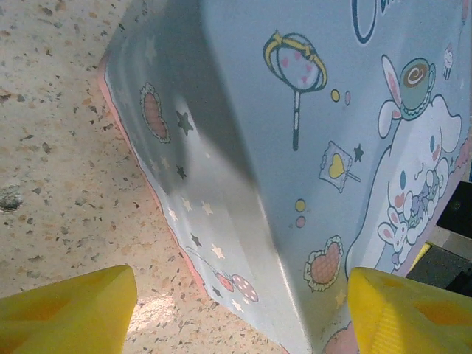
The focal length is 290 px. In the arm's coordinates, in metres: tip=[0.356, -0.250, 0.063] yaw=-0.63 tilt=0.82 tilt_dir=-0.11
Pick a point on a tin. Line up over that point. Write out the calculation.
Tin: at (295, 147)
Spot straight below the gripper: (239, 282)
Offset right in the picture ≈ -0.003 m
Offset up in the picture ≈ 0.043 m
Picture right, in the arm's axes = (cos(yaw), sin(yaw)) = (cos(-0.63), sin(-0.63)) = (0.808, -0.589)
Picture up, in the arm's axes = (-sin(yaw), cos(yaw)) = (0.589, 0.808)
Move = offset right × picture right + offset up × picture up = -0.003 × (0.808, -0.589) + 0.043 × (0.589, 0.808) = (0.023, 0.037) m
New position = tip + move = (0.356, -0.250) + (0.023, 0.037) = (0.379, -0.213) m
Length of the move = √(0.023² + 0.037²) = 0.044 m
Lined up before moving (within 0.02 m)? 0.044 ≥ 0.02, so no
